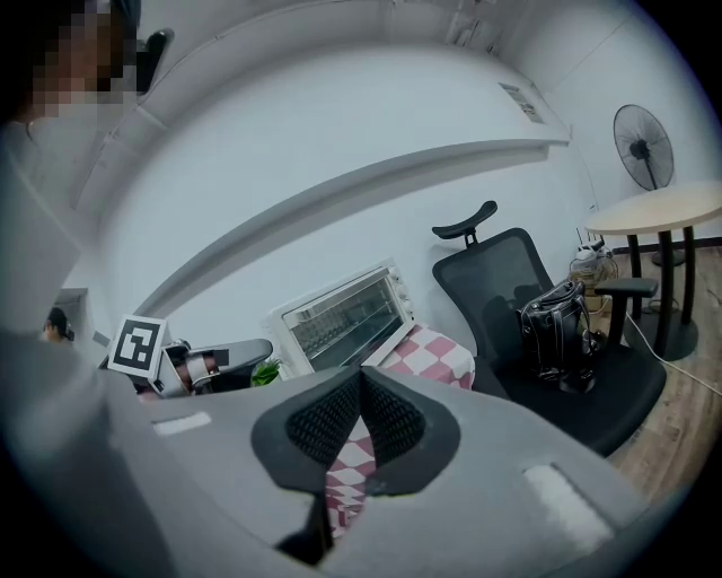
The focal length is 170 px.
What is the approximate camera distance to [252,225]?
0.774m

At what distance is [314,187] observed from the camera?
0.738 meters

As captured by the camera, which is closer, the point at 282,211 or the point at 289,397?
the point at 289,397

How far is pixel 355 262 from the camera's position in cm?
89.4

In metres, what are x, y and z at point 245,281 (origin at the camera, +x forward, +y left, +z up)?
(0.864, 0.663, 0.029)

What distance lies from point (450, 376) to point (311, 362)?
0.968 ft

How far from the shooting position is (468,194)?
91.0 centimetres

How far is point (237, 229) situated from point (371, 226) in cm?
70.7

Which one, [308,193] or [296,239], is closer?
[308,193]

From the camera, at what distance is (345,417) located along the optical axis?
8.6 centimetres

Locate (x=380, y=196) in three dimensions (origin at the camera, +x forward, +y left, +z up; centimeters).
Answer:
(89.2, -10.8, 50.6)

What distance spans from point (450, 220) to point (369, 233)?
0.499 m

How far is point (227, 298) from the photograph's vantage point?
85.6 cm

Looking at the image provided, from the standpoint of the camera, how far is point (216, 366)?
0.135 metres

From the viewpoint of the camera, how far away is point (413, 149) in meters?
0.737

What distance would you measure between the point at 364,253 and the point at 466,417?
875mm

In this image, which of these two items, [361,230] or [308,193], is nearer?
[308,193]
